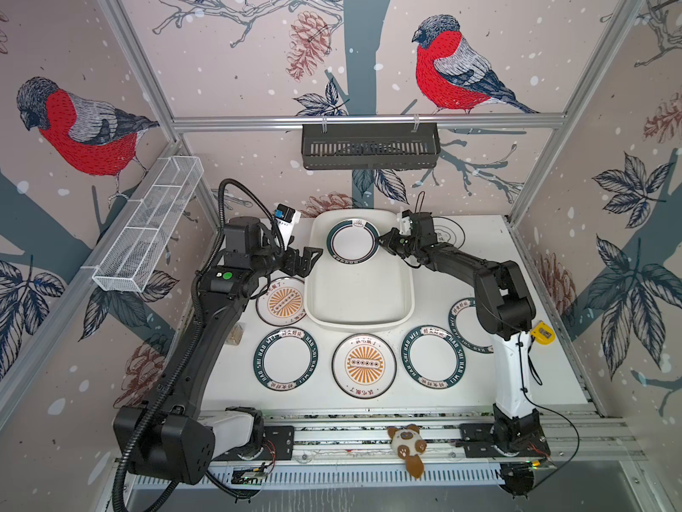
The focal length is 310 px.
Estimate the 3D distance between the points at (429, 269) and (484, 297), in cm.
23.6
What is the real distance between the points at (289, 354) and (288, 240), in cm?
39.6
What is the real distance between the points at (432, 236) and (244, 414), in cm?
61.7
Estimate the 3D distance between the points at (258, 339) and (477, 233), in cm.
86.9
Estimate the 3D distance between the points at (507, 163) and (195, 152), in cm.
107.0
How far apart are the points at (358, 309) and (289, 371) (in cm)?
26.9
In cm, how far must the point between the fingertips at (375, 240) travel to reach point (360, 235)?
6.1
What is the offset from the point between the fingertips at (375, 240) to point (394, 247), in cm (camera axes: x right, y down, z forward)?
5.1, 2.4, -8.5
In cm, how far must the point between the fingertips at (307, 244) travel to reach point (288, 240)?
10.6
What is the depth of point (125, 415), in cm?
38.8
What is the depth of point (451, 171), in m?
1.111
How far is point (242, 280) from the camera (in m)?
0.527
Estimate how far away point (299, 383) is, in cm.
82.9
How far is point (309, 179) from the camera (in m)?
1.139
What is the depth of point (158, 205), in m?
0.849
